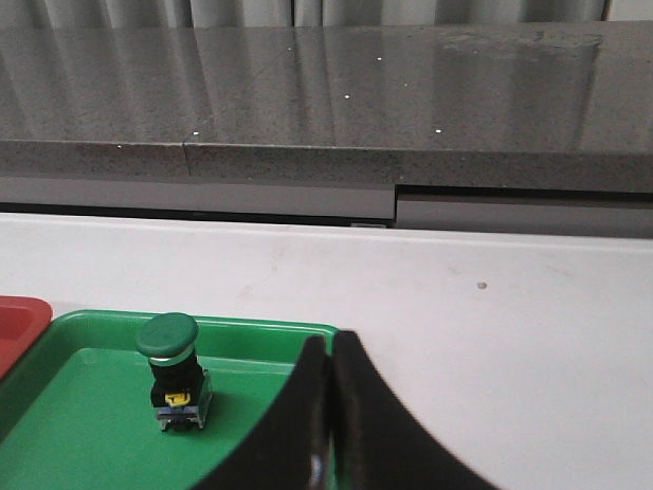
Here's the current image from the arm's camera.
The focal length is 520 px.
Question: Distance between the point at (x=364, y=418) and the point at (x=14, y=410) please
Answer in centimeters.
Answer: about 38.0 centimeters

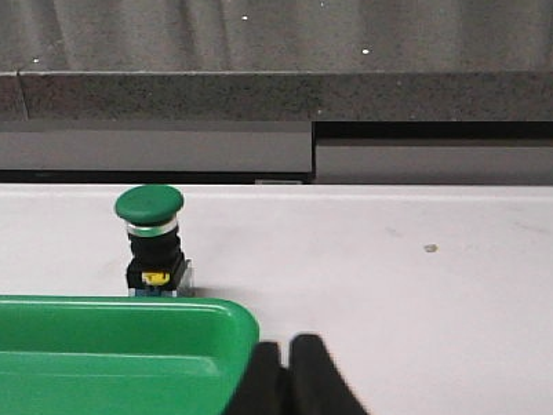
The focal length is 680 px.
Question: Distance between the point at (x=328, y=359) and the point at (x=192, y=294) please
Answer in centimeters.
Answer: about 32.9 centimeters

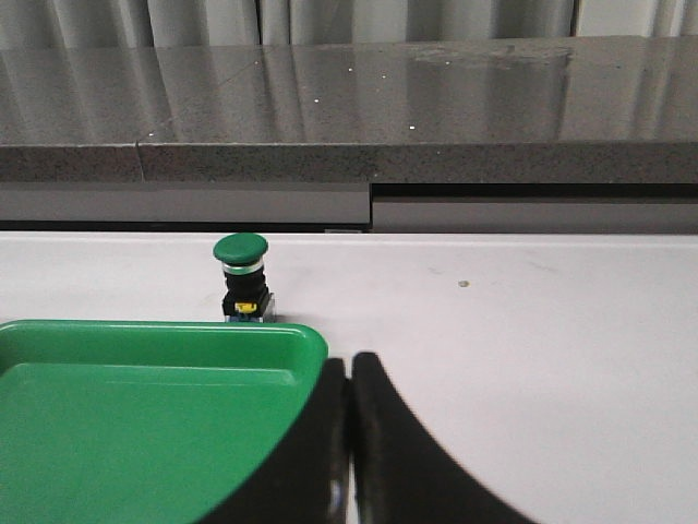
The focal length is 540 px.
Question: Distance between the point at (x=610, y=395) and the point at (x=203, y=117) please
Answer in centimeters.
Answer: about 47.6 centimeters

